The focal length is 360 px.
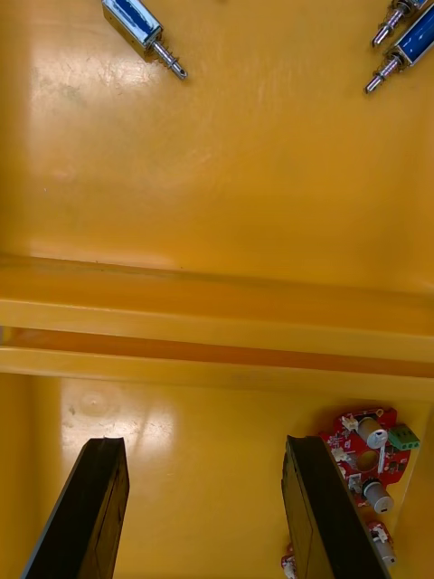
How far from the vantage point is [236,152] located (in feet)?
0.705

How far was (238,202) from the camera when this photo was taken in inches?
8.78

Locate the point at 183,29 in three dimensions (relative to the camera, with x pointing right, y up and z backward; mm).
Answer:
(-14, 140, -196)

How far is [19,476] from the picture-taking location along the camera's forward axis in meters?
0.254

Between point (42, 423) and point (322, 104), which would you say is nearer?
point (322, 104)

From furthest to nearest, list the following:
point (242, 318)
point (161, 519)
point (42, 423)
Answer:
point (161, 519), point (42, 423), point (242, 318)

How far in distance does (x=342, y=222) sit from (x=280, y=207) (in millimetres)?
41

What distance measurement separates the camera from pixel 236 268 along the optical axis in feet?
0.769

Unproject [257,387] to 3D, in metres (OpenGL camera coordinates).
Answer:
(0.026, -0.056, -0.187)

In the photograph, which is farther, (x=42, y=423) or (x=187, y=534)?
(x=187, y=534)

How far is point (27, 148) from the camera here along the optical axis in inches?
8.35

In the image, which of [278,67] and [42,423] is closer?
[278,67]

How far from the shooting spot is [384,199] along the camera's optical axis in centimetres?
22.4

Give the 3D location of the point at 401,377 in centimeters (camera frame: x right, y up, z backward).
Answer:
(10.2, -5.1, -18.5)

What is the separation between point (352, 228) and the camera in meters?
0.229

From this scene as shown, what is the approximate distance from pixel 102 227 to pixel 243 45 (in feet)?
0.442

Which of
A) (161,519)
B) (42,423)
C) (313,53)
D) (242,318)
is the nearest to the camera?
(242,318)

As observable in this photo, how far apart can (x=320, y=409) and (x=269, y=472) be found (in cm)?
6.8

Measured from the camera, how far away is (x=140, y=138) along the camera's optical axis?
21.2 cm

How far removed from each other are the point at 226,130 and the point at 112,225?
0.299 ft

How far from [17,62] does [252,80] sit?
0.441ft

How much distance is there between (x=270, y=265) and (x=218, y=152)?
0.258 ft

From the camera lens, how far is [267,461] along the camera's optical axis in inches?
10.87
